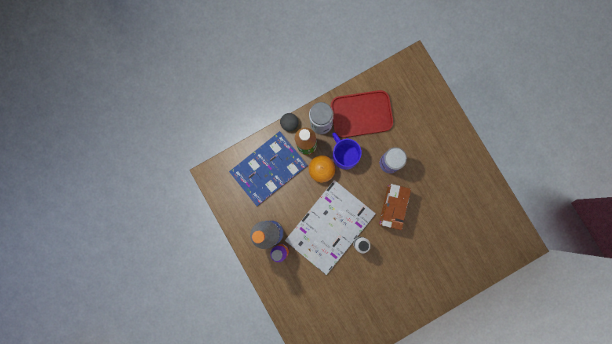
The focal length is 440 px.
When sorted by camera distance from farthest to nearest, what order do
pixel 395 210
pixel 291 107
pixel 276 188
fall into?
pixel 291 107 > pixel 276 188 > pixel 395 210

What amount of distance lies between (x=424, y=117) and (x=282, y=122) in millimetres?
458

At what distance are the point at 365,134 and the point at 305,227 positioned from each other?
35.1cm

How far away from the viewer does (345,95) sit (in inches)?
55.61

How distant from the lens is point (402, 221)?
4.287 ft

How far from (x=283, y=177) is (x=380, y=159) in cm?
30.9

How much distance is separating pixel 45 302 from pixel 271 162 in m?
1.53

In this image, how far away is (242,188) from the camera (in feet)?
4.59

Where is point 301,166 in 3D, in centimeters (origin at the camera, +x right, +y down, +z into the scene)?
(-1.3, -1.6, 139.9)

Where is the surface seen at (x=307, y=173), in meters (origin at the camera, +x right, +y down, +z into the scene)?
(0.007, 0.006, 1.407)

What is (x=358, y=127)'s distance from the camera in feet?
4.63

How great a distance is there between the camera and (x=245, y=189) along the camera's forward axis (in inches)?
55.08

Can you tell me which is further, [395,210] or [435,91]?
[435,91]

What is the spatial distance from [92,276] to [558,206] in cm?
229.6

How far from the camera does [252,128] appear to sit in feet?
7.28

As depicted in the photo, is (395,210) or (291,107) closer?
(395,210)

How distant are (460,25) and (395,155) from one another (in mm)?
1292

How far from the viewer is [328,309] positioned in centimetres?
136.2

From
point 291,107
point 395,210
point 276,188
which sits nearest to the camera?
point 395,210

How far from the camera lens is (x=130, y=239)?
86.13 inches

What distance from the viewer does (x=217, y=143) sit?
2.22 m

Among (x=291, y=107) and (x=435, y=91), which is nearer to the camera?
(x=435, y=91)

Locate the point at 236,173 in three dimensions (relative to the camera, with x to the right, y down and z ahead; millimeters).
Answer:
(-219, 4, 1405)
